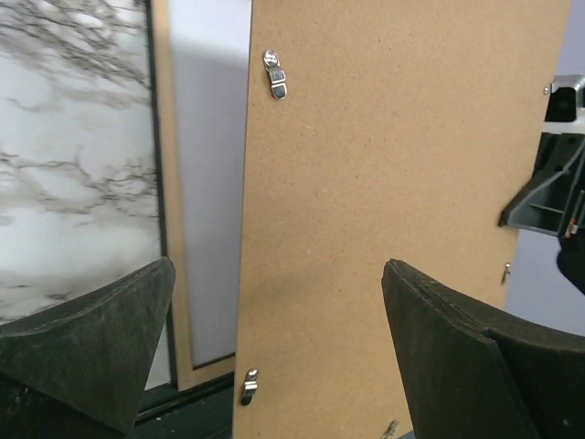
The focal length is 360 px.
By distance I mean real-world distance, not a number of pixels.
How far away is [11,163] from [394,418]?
0.368 metres

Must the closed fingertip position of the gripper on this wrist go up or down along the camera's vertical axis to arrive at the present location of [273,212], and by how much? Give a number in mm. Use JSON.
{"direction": "up", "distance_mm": 25}

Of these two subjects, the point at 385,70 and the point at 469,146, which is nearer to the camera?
the point at 385,70

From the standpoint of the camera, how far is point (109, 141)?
1.040 feet

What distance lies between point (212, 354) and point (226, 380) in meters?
0.040

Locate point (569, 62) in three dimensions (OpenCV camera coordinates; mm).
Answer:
(546, -320, 704)

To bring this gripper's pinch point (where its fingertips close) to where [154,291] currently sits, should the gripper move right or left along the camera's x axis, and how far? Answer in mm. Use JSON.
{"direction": "left", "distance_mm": 43}

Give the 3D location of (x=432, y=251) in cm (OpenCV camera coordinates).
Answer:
(10.6, 2.1, 27.3)

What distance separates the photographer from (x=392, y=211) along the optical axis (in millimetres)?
237

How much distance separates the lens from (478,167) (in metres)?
0.283

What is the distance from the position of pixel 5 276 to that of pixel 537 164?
1.565ft

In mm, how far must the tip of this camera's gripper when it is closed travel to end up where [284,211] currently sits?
48

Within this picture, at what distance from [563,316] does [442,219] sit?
690 millimetres

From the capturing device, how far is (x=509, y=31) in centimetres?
26.8

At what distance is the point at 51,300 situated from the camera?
0.287 meters

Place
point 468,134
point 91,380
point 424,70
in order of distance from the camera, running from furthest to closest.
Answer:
1. point 468,134
2. point 424,70
3. point 91,380

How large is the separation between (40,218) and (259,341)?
213 millimetres

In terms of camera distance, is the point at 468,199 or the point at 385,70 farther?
the point at 468,199

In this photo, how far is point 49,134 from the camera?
0.945 feet

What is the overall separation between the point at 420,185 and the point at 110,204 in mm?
262

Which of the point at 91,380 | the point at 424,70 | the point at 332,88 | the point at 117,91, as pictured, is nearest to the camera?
the point at 91,380

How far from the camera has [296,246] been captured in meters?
0.200

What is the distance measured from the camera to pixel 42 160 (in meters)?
0.285

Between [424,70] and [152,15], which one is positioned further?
[152,15]

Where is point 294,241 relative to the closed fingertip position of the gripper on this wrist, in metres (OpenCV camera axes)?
(0.006, -0.009, 0.049)

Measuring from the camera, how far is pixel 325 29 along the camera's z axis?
18.1 cm

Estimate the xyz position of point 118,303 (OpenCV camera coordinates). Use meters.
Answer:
(-0.049, 0.022, 0.099)
